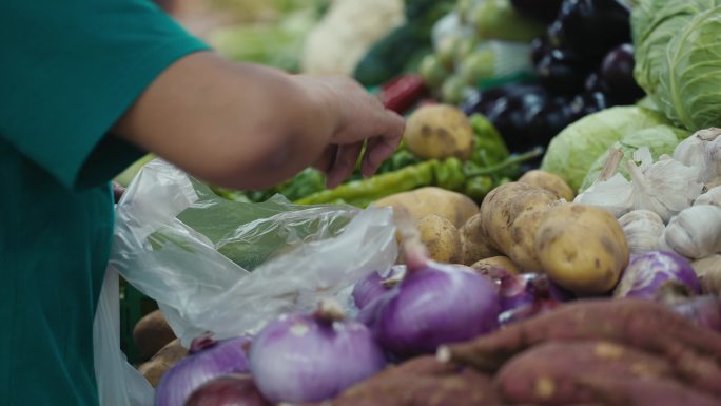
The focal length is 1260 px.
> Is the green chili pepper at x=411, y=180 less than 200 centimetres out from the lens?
yes
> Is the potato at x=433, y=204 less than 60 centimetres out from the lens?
no
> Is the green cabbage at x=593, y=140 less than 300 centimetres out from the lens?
yes
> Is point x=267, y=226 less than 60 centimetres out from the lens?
no
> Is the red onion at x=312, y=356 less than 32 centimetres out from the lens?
no
